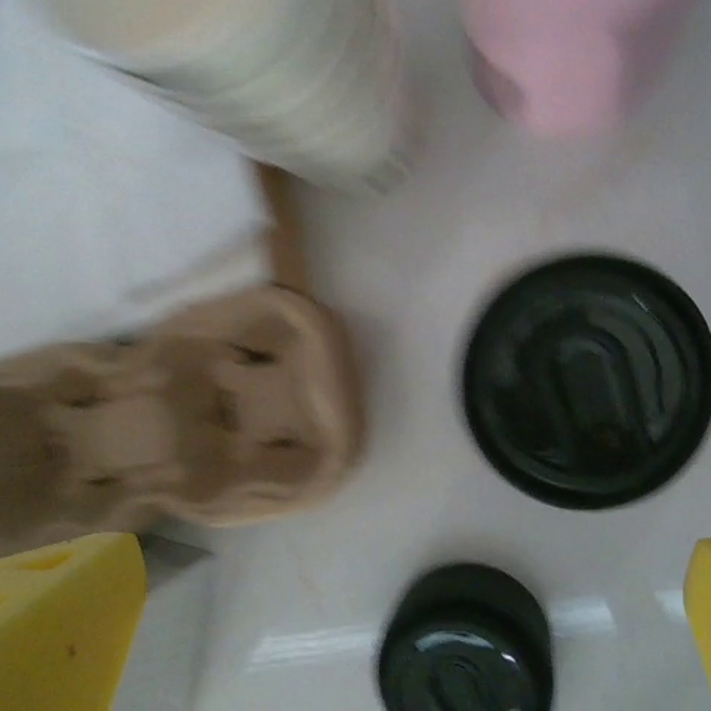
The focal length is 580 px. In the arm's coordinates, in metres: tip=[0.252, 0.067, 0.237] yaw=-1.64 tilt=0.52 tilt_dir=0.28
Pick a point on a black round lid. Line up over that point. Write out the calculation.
Black round lid: pixel (590, 371)
Spot straight below the gripper: (475, 457)
Gap right in the picture ≈ 0.038 m
Gap up in the picture ≈ 0.031 m
Picture right, in the arm's axes = (cos(yaw), sin(yaw)) = (cos(-1.64), sin(-1.64)) = (-0.069, -0.998)
Picture up, in the arm's axes = (-sin(yaw), cos(yaw)) = (0.998, -0.069)
Move = gap right * picture right + gap up * picture up = 0.038 * (-0.069, -0.998) + 0.031 * (0.998, -0.069) = (0.028, -0.040) m
Goal = tip + move = (0.252, 0.067) + (0.028, -0.040) = (0.280, 0.027) m
Distance to move = sqrt(0.028^2 + (-0.040)^2) = 0.049 m
Already lined up (within 0.02 m)? 0.049 >= 0.02, so no
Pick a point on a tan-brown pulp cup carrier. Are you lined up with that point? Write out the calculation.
Tan-brown pulp cup carrier: pixel (218, 421)
Spot straight below the gripper: (475, 457)
Gap right in the picture ≈ -0.136 m
Gap up in the picture ≈ 0.004 m
Picture right, in the arm's axes = (cos(yaw), sin(yaw)) = (cos(-1.64), sin(-1.64)) = (-0.069, -0.998)
Picture up, in the arm's axes = (-sin(yaw), cos(yaw)) = (0.998, -0.069)
Move = gap right * picture right + gap up * picture up = -0.136 * (-0.069, -0.998) + 0.004 * (0.998, -0.069) = (0.013, 0.135) m
Goal = tip + move = (0.252, 0.067) + (0.013, 0.135) = (0.265, 0.202) m
Distance to move = sqrt(0.013^2 + 0.135^2) = 0.136 m
Lined up (within 0.02 m)? 0.136 >= 0.02, so no
